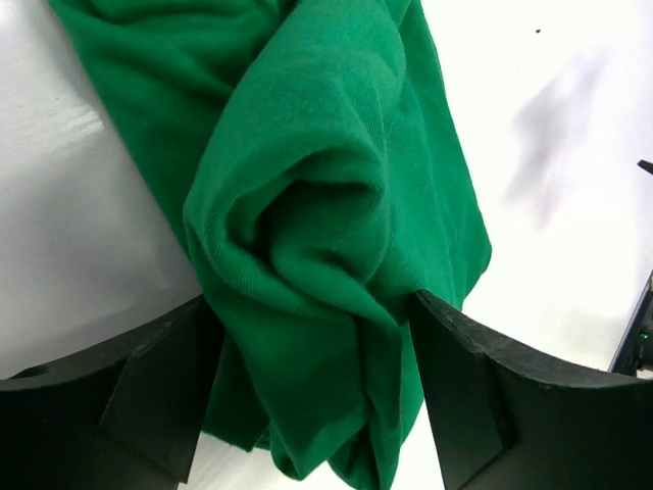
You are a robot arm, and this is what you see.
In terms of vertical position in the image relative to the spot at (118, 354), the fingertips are further up.
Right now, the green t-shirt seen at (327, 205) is 6cm from the gripper tips.
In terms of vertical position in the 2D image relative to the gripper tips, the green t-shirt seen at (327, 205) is further up.
